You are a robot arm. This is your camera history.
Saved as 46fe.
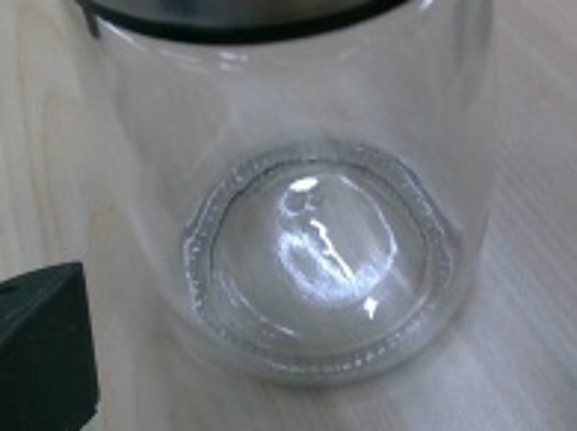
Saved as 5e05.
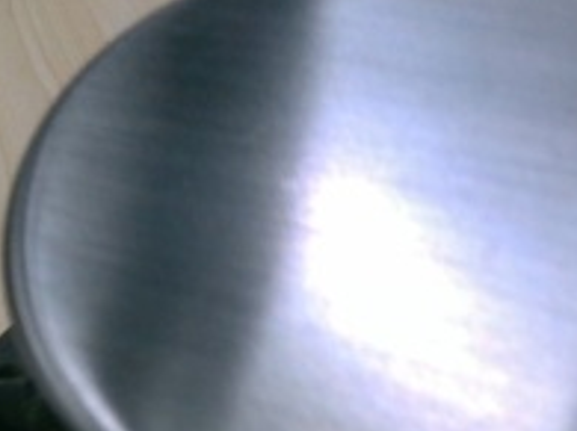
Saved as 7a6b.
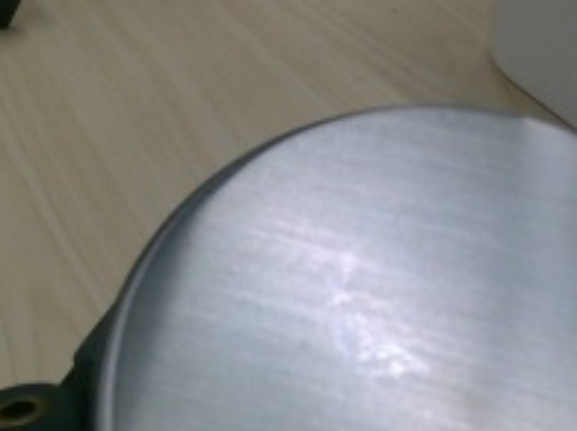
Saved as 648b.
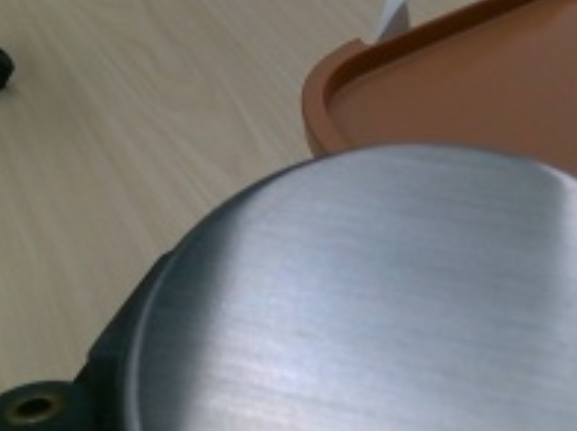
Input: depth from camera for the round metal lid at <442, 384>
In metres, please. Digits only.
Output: 0.064
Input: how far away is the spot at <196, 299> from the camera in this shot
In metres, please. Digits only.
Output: 0.074
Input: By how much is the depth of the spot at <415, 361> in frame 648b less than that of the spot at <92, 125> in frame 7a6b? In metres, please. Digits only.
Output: 0.184
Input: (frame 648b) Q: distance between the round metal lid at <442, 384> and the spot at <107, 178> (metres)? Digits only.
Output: 0.298
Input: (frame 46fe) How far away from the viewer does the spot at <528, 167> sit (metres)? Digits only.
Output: 0.146
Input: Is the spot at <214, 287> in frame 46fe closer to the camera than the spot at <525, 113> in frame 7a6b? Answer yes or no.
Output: Yes
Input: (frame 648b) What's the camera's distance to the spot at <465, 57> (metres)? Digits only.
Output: 0.226
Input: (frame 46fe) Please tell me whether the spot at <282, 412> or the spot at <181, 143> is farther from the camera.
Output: spot at <181, 143>
